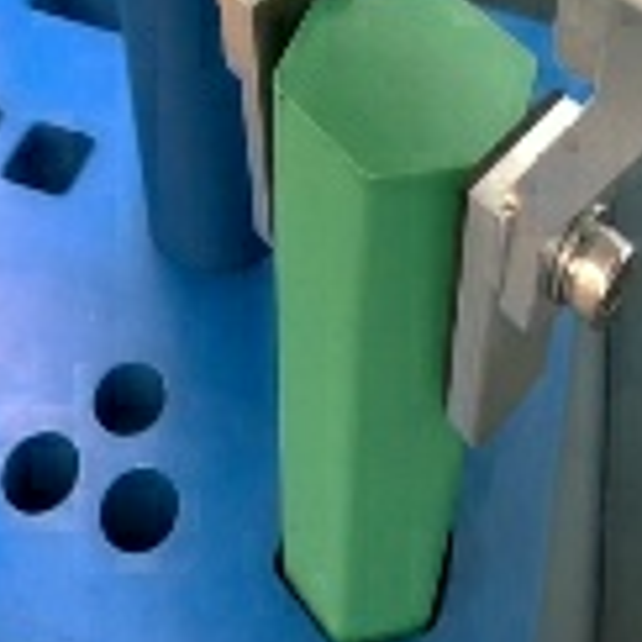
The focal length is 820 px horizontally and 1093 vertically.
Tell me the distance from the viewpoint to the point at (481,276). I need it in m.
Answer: approximately 0.120m
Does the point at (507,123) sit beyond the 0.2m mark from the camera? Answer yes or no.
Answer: no
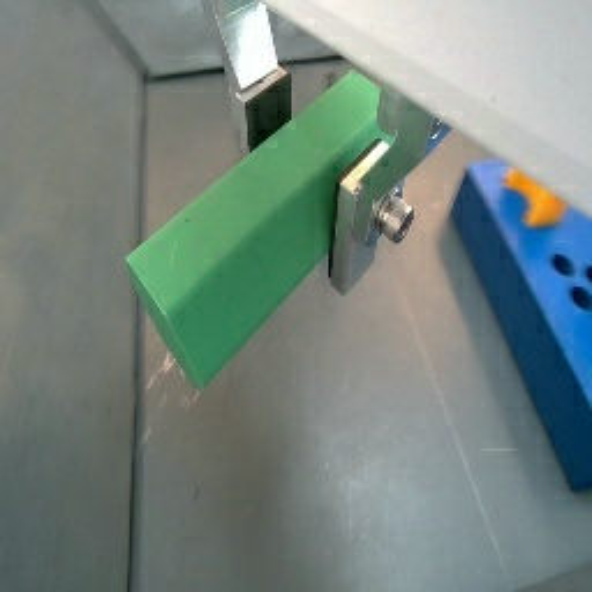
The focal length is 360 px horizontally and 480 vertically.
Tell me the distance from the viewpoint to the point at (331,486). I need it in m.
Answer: approximately 0.269m
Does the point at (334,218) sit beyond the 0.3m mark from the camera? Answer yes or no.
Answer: no
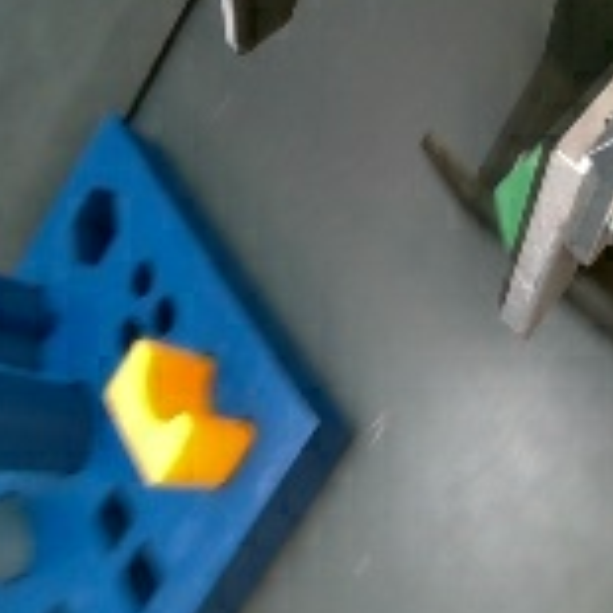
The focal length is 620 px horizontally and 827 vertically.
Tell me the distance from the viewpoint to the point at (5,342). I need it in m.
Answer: approximately 0.395m
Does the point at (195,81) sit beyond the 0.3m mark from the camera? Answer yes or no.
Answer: yes
